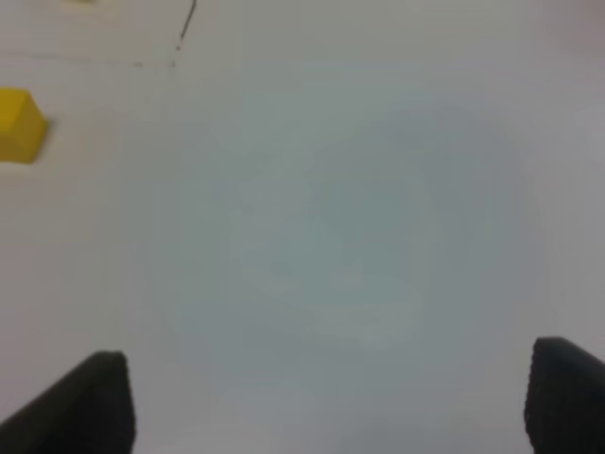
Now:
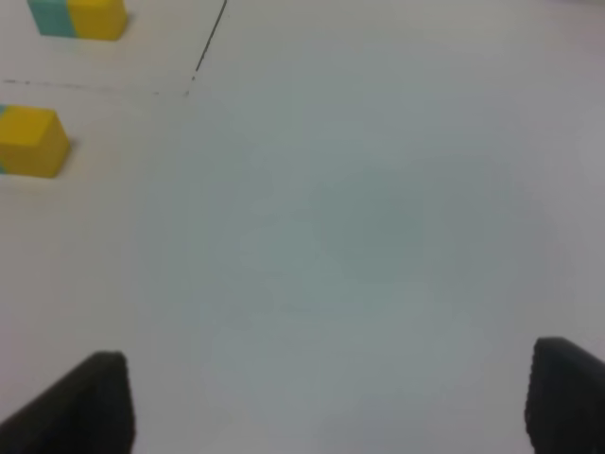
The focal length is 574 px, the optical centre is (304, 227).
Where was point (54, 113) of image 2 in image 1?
[27, 93]
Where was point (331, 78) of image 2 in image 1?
[326, 50]
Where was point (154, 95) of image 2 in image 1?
[136, 67]
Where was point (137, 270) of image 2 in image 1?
[123, 268]
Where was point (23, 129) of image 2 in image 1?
out of view
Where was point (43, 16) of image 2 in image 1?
out of view
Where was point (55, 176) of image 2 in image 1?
[33, 161]
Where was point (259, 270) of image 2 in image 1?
[252, 267]
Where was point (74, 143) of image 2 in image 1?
[51, 122]
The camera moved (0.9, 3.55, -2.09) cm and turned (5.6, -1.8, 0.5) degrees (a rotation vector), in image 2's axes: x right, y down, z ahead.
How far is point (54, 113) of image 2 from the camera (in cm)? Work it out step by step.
Same point in image 1: (27, 93)
Lens distortion: small
With the camera's turn undone = (27, 93) rotated by (-5.6, 1.8, -0.5) degrees = (53, 155)
Shift in y = 155 - 113 = 42 px
Pixels from centre = 155 - 227 = -72 px
Depth = (focal length · move down - pixels from centre · move ahead) / shift = (574 · 3.55 - (-72) · (-2.09)) / 42 = (2037.7 - 150.48) / 42 = 1887.22 / 42 = 44.9 cm
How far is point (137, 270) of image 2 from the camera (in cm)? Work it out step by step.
Same point in image 1: (123, 268)
Lens distortion: small
With the camera's turn undone = (123, 268) rotated by (-5.6, 1.8, -0.5) degrees = (141, 326)
Shift in y = 326 - 270 = 56 px
Pixels from centre = 326 - 227 = 99 px
Depth = (focal length · move down - pixels from centre · move ahead) / shift = (574 · 3.55 - 99 · (-2.09)) / 56 = (2037.7 - (-206.91)) / 56 = 2244.61 / 56 = 40.1 cm
